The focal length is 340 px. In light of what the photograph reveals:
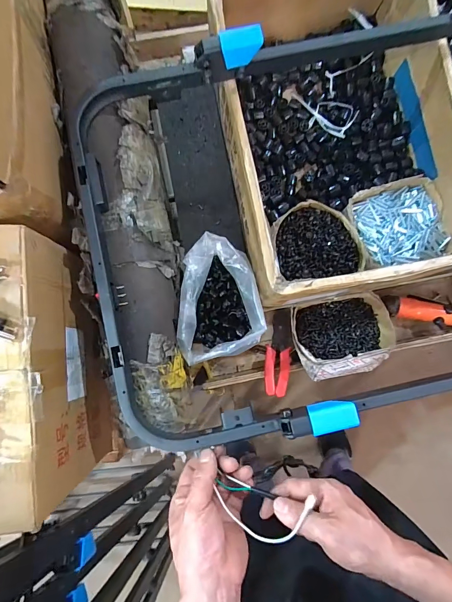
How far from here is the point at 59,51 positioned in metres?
0.497

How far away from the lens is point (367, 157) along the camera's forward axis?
0.644 m

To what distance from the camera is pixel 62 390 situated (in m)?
0.443

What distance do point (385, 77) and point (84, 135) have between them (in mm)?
575

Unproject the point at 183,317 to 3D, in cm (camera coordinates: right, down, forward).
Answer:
(-6.3, 2.4, 49.3)

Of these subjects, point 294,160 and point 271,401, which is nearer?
point 294,160

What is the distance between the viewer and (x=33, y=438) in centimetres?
37.0

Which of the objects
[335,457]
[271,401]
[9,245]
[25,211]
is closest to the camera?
[9,245]

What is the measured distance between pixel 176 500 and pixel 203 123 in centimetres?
66.9

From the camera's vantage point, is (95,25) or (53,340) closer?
(53,340)

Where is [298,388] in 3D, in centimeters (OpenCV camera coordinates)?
(29.3, 35.5, 136.3)

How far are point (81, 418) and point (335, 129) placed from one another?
0.677m

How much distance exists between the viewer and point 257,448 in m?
1.271

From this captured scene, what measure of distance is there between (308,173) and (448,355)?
102.6 cm

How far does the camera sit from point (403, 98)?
0.635 m

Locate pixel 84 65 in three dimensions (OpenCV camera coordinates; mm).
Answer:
(-205, -343, 491)

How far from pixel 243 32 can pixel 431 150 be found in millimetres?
384

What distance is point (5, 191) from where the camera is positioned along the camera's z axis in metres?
0.377

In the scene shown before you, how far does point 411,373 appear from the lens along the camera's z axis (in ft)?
4.591

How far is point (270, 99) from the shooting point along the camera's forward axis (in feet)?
2.174

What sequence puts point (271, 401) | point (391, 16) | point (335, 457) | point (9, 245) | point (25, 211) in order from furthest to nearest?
1. point (271, 401)
2. point (335, 457)
3. point (391, 16)
4. point (25, 211)
5. point (9, 245)

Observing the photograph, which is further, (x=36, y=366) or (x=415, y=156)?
(x=415, y=156)

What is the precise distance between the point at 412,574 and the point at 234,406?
0.991m
